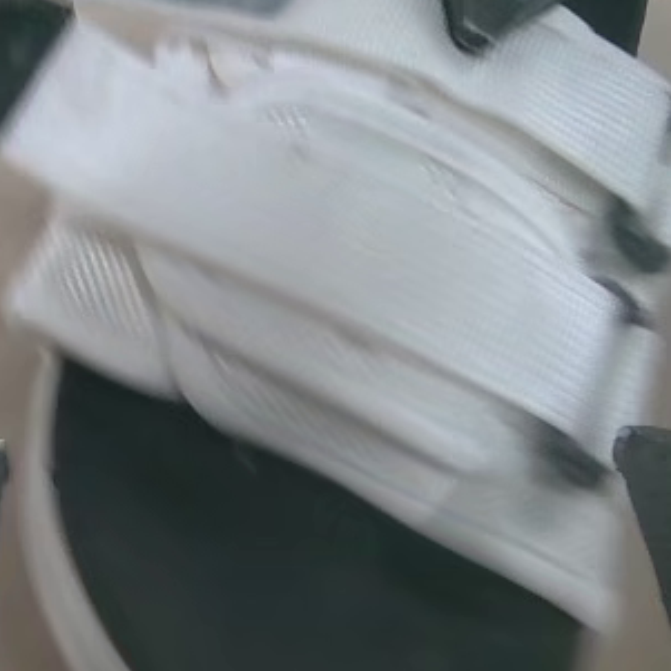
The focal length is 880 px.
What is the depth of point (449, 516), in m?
0.128
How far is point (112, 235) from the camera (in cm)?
14.7
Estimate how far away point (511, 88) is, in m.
0.150
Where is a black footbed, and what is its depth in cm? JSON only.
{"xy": [360, 669], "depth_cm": 11.7}
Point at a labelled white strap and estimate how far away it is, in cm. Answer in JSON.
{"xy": [295, 224], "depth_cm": 14.0}
